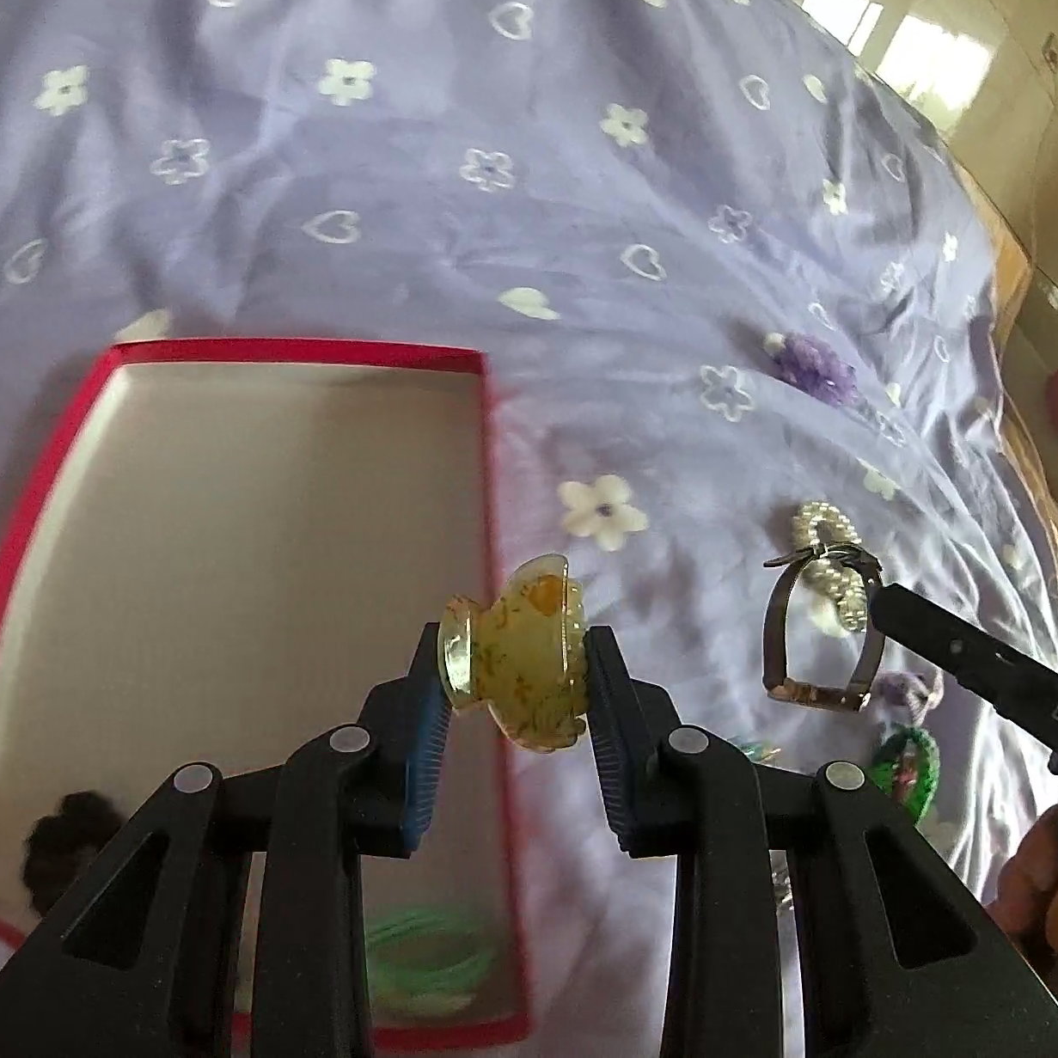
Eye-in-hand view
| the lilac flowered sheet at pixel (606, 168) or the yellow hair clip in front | yellow hair clip |
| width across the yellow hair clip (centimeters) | 3.0 |
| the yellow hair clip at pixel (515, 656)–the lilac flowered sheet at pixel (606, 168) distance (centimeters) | 44.9 |
